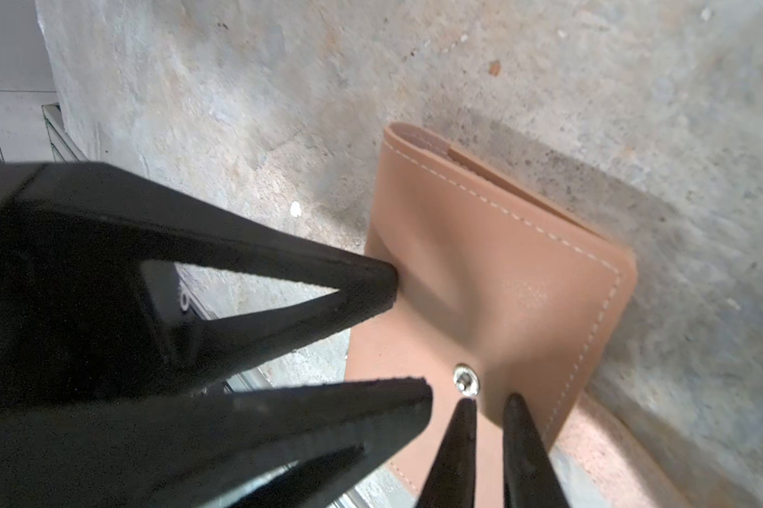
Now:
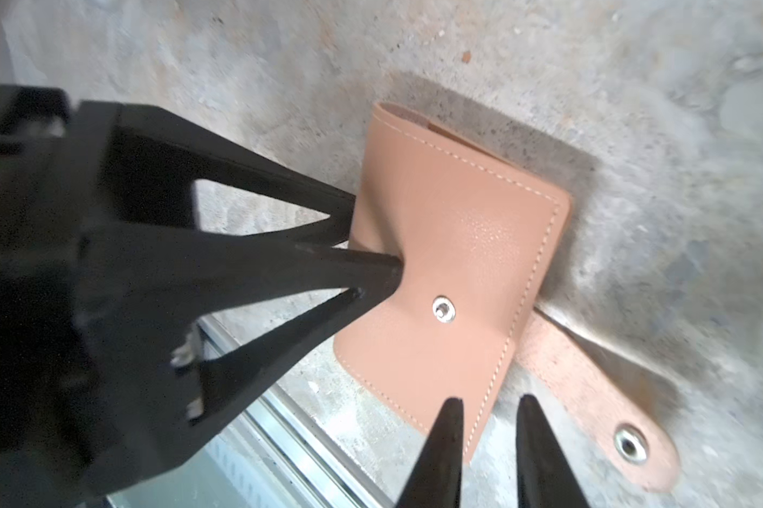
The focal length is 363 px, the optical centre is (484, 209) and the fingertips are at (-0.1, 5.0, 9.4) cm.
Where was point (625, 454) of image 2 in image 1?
out of view
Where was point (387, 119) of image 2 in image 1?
[400, 147]
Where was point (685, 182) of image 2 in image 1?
out of view
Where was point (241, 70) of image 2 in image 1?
[247, 80]
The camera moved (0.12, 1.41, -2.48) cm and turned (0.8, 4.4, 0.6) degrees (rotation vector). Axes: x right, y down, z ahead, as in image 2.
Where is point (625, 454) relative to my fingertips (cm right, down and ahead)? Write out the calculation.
In image 1: out of view, so can't triangulate
Depth ≈ 11.7 cm
Right of the camera ≈ 4.6 cm
Down from the camera ≈ 7.4 cm
From the fingertips = (right, down, depth) - fingertips = (4.6, 7.4, 11.7) - (-0.1, 5.0, 9.4) = (4.7, 2.4, 2.3) cm
Between the fingers? no
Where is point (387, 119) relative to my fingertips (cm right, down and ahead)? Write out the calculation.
In image 1: (400, 147)
Lens distortion: small
Corrected for the turn = (400, 147) rotated by (-0.8, -4.4, -0.6) degrees = (370, 152)
Disparity in y = 152 - 119 = 33 px
Pixels from centre = 152 - 209 = -57 px
Depth = (focal length * move down - pixels from centre * move ahead) / disparity = (363 * 1.41 - (-57) * (-2.48)) / 33 = (511.83 - 141.36) / 33 = 370.47 / 33 = 11.2 cm
Right of the camera ≈ -3.0 cm
Down from the camera ≈ -2.6 cm
From the fingertips = (right, down, depth) - fingertips = (-3.0, -2.6, 11.2) - (-0.1, 5.0, 9.4) = (-2.9, -7.6, 1.8) cm
Between the fingers? no
